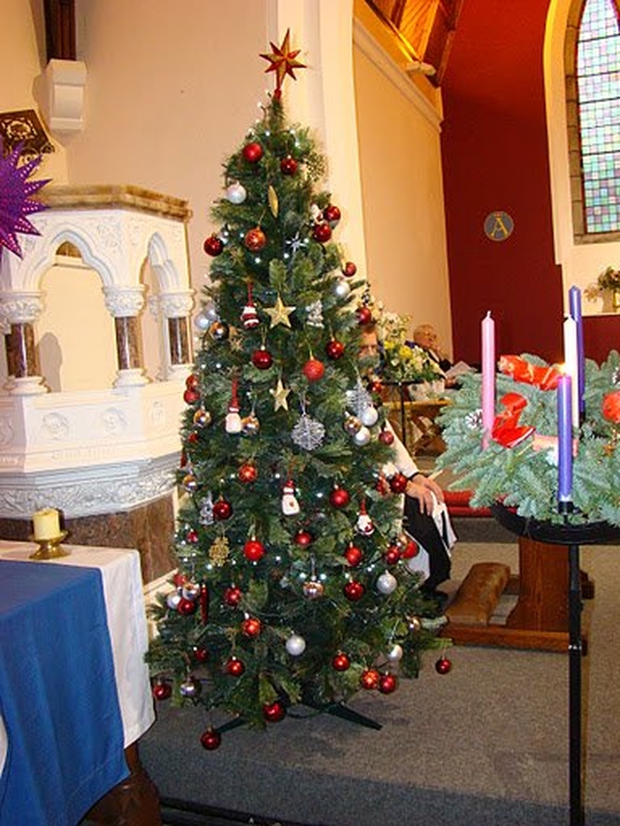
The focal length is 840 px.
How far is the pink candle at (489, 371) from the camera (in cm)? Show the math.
Opposite edges: (488, 311), (488, 444)
True size ≈ 28.1 cm
Apparent size = 444 - 311 = 133 px
Depth = focal length * true size / apparent size = 840 * 28.1 / 133 = 177.5 cm
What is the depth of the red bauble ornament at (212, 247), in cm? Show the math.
Opposite edges: (213, 234), (213, 257)
True size ≈ 7.0 cm
Apparent size = 257 - 234 = 23 px
Depth = focal length * true size / apparent size = 840 * 7.0 / 23 = 255.7 cm
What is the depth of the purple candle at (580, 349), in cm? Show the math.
Opposite edges: (573, 285), (583, 418)
True size ≈ 28.4 cm
Apparent size = sqrt((583 - 573)^2 + (418 - 285)^2) = 133 px
Depth = focal length * true size / apparent size = 840 * 28.4 / 133 = 179.4 cm
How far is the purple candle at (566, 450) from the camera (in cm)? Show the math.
Opposite edges: (564, 374), (566, 509)
True size ≈ 25.9 cm
Apparent size = sqrt((566 - 564)^2 + (509 - 374)^2) = 135 px
Depth = focal length * true size / apparent size = 840 * 25.9 / 135 = 161.2 cm
